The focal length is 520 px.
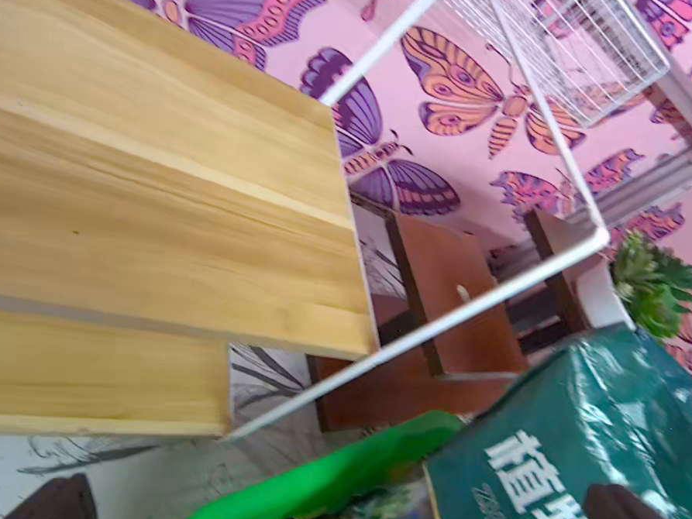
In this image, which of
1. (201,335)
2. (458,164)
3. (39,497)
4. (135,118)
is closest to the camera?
(39,497)

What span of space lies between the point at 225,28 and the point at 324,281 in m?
0.351

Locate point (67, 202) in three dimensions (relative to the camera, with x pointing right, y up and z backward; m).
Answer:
(-0.124, 0.024, -0.229)

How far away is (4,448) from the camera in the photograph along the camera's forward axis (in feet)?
1.166

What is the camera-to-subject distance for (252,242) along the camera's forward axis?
0.966ft

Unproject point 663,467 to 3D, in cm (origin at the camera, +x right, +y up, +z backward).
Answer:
(15.6, -9.5, -26.7)

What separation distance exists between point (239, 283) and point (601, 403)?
0.197 meters

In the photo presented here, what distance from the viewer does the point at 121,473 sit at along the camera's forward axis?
398mm

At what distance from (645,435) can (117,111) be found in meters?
0.312

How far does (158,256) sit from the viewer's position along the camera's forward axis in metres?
0.250

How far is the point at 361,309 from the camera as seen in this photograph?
33.3cm

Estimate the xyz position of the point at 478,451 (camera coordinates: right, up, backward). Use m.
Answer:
(0.075, -0.101, -0.308)

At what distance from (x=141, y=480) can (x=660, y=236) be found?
792mm

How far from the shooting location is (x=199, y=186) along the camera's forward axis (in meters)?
0.286

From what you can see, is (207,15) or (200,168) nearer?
(200,168)

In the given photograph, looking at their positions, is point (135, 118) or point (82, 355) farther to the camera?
point (82, 355)

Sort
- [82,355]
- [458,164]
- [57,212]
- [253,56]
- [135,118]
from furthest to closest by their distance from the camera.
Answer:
[458,164], [253,56], [82,355], [135,118], [57,212]

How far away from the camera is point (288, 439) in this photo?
1.684ft

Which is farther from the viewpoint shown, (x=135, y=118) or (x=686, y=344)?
(x=686, y=344)

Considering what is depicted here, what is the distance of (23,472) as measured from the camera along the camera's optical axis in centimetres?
35.7

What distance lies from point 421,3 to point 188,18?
0.972ft

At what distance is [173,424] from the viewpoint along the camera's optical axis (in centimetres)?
40.2

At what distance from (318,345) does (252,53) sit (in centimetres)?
39.3
